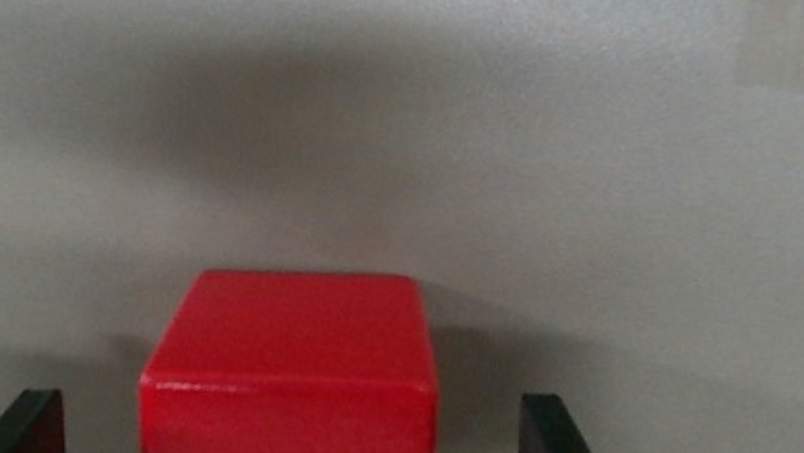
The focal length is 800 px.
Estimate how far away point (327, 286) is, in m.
0.169
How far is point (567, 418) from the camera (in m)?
0.139
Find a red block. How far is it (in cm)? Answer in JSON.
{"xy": [288, 385], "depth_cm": 13.1}
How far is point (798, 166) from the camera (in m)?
0.170
